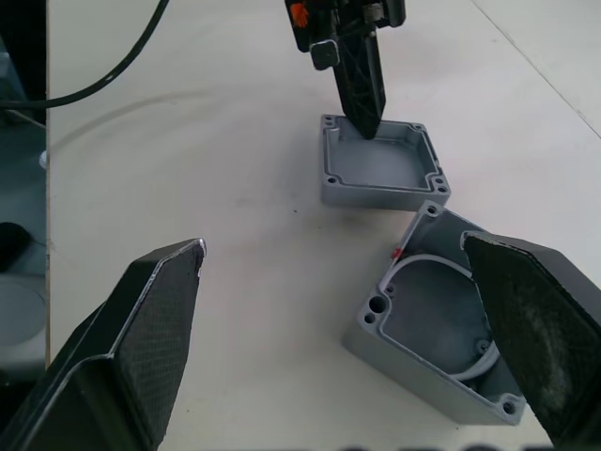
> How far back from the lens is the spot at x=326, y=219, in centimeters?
The camera is 22.1 cm from the spot at x=326, y=219.
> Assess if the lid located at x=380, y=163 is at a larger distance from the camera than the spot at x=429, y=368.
yes
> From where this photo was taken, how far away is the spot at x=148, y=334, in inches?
Close to 2.6 in.
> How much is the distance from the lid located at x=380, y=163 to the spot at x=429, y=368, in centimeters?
Roughly 13.3 cm in a straight line.
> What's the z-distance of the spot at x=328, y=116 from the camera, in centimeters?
I'd say 23.5 cm.
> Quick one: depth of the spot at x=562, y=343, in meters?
Its depth is about 0.065 m.
